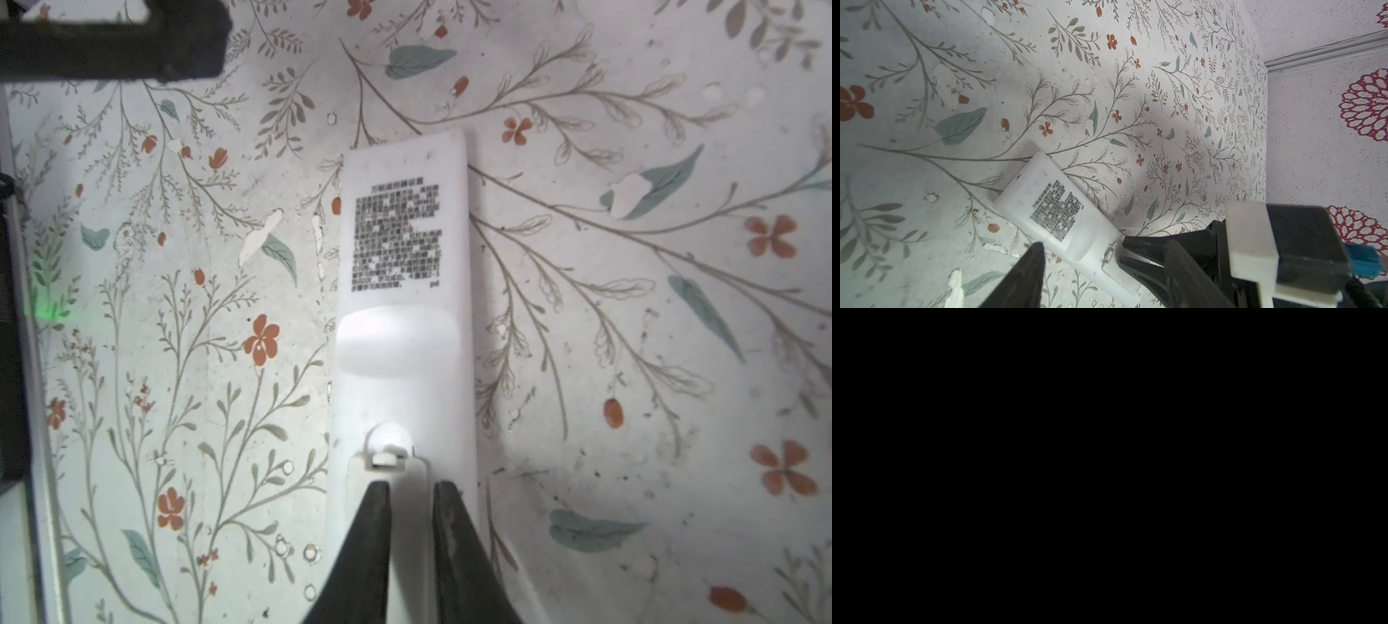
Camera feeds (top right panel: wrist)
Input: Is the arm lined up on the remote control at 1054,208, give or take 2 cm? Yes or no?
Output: No
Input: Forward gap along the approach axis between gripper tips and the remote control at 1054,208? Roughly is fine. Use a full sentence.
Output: Only counting the approach direction, the remote control at 1054,208 is forward of the fingertip plane by 6 cm.
